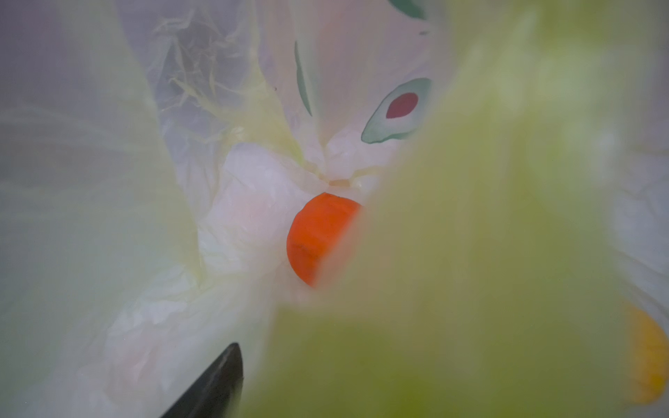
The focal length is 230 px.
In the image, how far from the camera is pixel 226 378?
0.07m

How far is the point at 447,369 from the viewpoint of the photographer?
0.597 ft

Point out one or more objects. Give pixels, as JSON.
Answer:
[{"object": "orange fruit", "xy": [318, 239]}]

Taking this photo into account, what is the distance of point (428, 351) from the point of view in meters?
0.19

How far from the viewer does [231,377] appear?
0.255ft

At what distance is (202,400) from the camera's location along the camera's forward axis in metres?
0.06

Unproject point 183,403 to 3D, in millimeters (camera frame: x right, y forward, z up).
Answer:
(-39, 63, -46)

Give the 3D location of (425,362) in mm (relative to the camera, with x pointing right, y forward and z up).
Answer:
(32, 78, -44)

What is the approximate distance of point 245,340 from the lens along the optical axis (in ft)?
0.58

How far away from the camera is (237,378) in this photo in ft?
0.27

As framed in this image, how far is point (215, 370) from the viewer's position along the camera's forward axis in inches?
2.92
